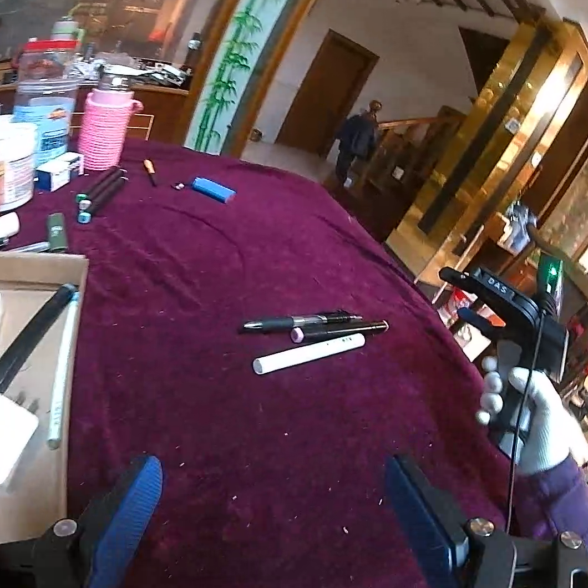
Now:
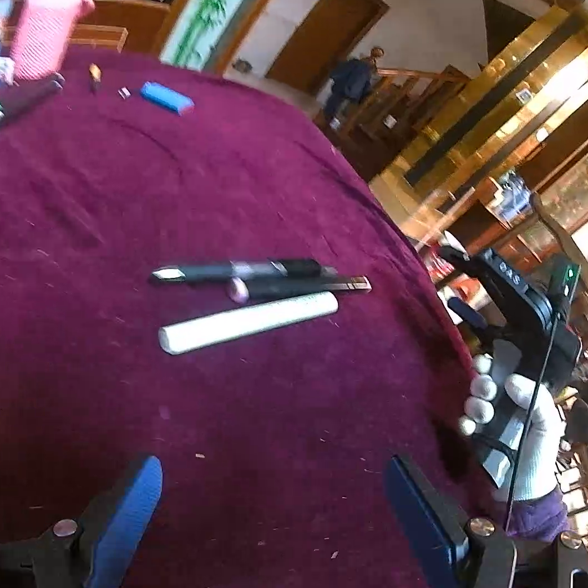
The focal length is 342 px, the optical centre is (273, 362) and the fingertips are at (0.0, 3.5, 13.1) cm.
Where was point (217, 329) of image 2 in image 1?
[288, 359]
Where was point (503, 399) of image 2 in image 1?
[509, 390]
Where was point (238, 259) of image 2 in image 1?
[293, 314]
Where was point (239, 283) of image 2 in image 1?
[298, 330]
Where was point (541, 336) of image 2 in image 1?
[531, 331]
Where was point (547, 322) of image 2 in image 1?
[535, 319]
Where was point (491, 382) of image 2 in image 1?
[497, 378]
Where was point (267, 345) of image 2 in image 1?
[321, 369]
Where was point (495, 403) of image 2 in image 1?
[503, 394]
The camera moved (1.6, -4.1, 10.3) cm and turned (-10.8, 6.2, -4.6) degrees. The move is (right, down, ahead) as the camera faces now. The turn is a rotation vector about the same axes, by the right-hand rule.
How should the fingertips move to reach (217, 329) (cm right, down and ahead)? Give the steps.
Same point in image 1: (288, 359)
Lens distortion: small
Without the rotation = (288, 359) rotated by (10.8, -6.2, 4.6) degrees = (254, 293)
Parallax in x = 254 - 217 = 37 px
Pixels from centre = 254 - 273 = -19 px
Depth = (focal length · move right - pixels from centre · move ahead) / parallax = (342 · 1.6 - (-19) · 10.3) / 37 = (547.2 - (-195.7)) / 37 = 742.9 / 37 = 20.1 cm
Right of the camera = (x - centre x) · depth / focal length = (217 - 273) · 20.1 / 342 = -3.3 cm
Down from the camera = (y - centre y) · depth / focal length = (329 - 362) · 20.1 / 342 = -1.9 cm
Offset = (right, down, depth) - fingertips = (-3.3, -1.9, 20.1) - (0.0, 3.5, 13.1) = (-3.3, -5.4, 7.0) cm
Between the fingers? no
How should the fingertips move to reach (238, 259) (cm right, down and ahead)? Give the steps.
Same point in image 1: (293, 314)
Lens distortion: too large to triangulate
Estimated depth ≈ 25.2 cm
Right of the camera ≈ -2.7 cm
Down from the camera ≈ -7.9 cm
Offset = (right, down, depth) - fingertips = (-2.7, -7.9, 25.2) - (0.0, 3.5, 13.1) = (-2.7, -11.4, 12.1) cm
Between the fingers? no
